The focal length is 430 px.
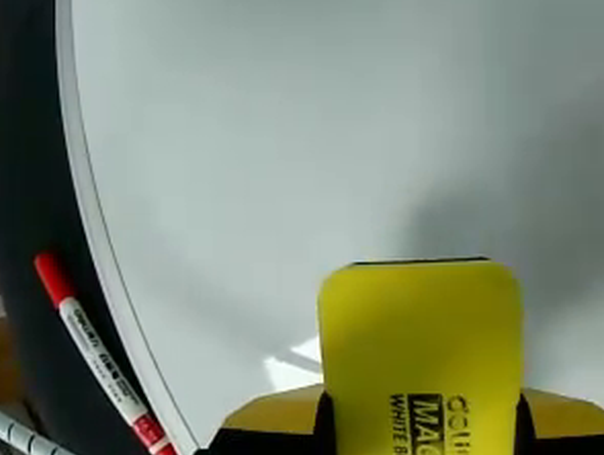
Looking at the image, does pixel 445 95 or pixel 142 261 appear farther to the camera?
pixel 142 261

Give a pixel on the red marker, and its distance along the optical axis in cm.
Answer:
(97,351), 22.8 cm

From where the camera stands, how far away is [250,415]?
0.310 feet

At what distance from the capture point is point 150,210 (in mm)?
218

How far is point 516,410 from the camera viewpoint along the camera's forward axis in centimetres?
8.4

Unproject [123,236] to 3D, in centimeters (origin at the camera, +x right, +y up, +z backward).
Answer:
(-9.9, -0.6, -22.4)

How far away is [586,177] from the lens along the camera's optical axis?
15.3 cm

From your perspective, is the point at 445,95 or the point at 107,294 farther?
the point at 107,294

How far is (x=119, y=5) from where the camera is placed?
0.239 m

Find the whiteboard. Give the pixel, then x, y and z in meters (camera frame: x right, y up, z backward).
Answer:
(375, 13), at (0.030, 0.101, -0.185)

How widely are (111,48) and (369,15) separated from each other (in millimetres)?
162

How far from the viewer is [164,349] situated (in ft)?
0.702

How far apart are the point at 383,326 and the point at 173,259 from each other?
5.73 inches

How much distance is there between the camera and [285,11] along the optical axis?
0.656 ft

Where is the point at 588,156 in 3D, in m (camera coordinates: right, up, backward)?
(0.121, 0.030, -0.153)

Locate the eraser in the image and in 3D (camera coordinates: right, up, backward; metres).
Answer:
(418, 361), at (0.025, -0.030, -0.090)

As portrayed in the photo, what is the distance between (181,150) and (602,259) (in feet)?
0.676

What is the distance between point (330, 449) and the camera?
3.65 inches

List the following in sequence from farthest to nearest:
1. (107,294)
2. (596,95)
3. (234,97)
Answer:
(107,294), (234,97), (596,95)

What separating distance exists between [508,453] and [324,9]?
19.9cm
